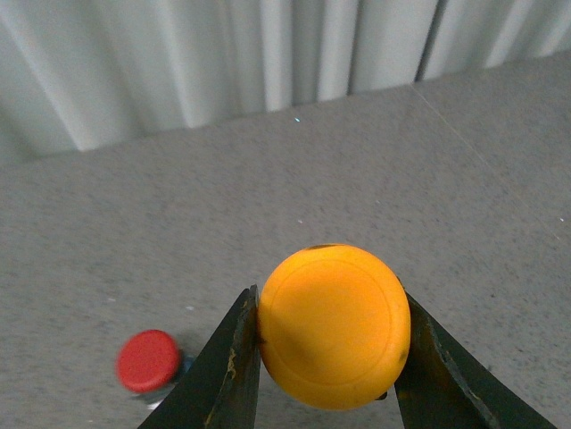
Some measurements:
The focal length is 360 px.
Question: Next: the spot at pixel (485, 214) or the spot at pixel (121, 317), which is closer to the camera?
Answer: The spot at pixel (121, 317)

Question: Tell which is farther away: the spot at pixel (59, 316) or the spot at pixel (155, 57).
Answer: The spot at pixel (155, 57)

Question: distance camera the spot at pixel (67, 125)
Answer: About 0.436 meters

Question: The spot at pixel (537, 89) and the spot at pixel (517, 342): which one is nearer to the camera?
Answer: The spot at pixel (517, 342)

Question: How distant is the spot at pixel (67, 125) from the spot at pixel (485, 214)?
Answer: About 0.504 meters

